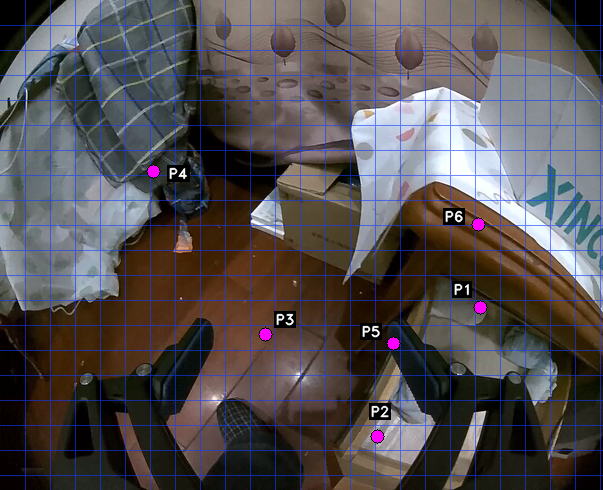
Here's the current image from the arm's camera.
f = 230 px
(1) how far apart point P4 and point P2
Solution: around 30.3 inches
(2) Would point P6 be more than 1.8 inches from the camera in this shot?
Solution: yes
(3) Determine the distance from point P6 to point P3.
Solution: around 20.3 inches
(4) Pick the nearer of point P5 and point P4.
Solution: point P5
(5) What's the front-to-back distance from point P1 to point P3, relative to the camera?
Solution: around 11.7 inches
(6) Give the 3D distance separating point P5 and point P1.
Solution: around 9.8 inches
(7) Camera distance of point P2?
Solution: around 8.1 inches
